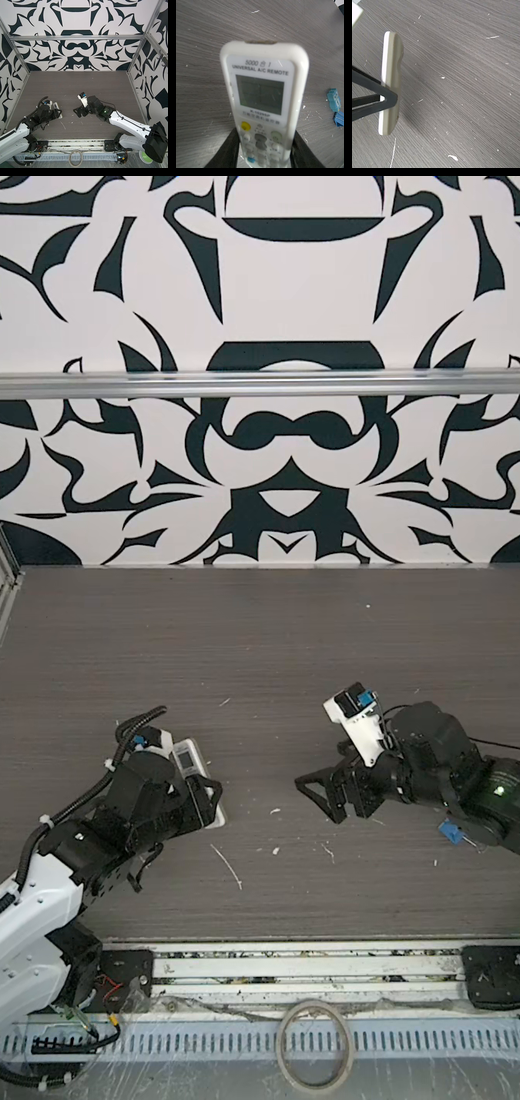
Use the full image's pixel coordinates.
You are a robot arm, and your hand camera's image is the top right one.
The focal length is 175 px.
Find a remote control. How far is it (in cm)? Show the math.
Pixel: (390, 64)
Opposite edges: (387, 135), (394, 32)
Size in pixels = sqrt((394 - 387)^2 + (135 - 32)^2) = 103 px
Physical size ≈ 13.0 cm
Depth = focal length * physical size / size in pixels = 175 * 13.0 / 103 = 22.1 cm
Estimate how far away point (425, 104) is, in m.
0.316
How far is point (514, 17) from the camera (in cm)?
33.0
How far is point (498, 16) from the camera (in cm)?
34.3
